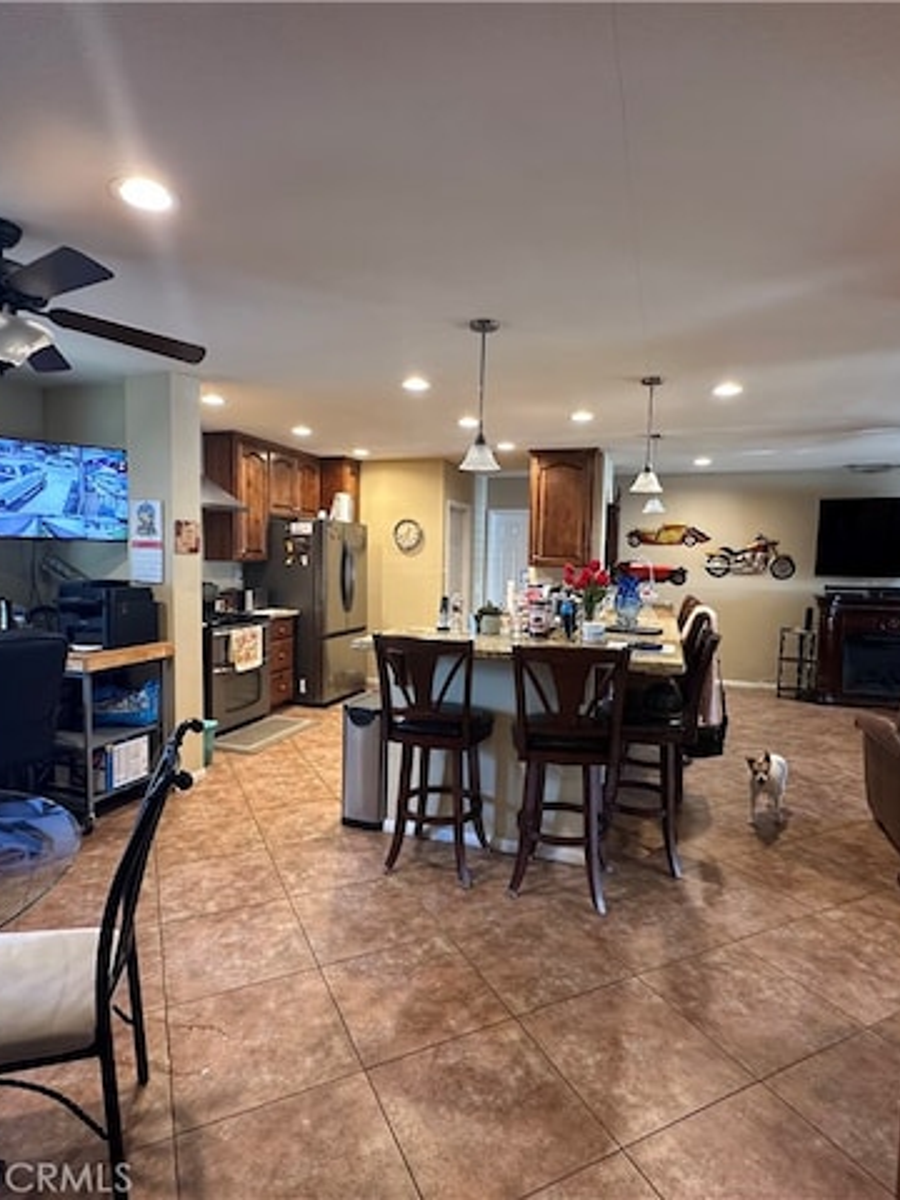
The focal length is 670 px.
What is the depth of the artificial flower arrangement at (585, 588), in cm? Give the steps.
Edges: (590, 560), (589, 620)
Physical size ≈ 34.4 cm
Size in the image = √((590 − 589)² + (620 − 560)²) = 60 px
Distance = focal length × physical size ÷ size in the image = 670 × 34.4 ÷ 60 = 384.1 cm
